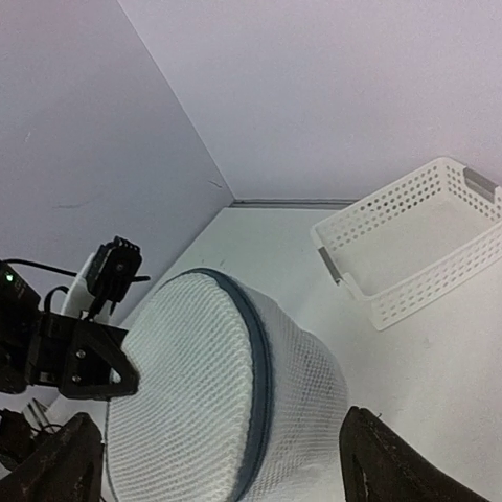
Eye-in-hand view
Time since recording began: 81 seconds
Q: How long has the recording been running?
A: The recording has been running for 81 seconds.
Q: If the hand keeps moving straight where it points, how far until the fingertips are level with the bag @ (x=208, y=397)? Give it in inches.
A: approximately 2.1 inches
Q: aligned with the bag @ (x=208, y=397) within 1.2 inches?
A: no
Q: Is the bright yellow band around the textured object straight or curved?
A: Curved, but it's dark, not yellow.
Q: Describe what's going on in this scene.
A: A pale, textured, rounded object that looks like a bag sits in front of a gripper whose dark fingers show at the bottom. A white plastic basket with rows of holes rests on a pale surface to the right. At the left, part of a black robot arm with cables reaches in, with plain walls behind.
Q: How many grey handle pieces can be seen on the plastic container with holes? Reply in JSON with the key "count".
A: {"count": 2}
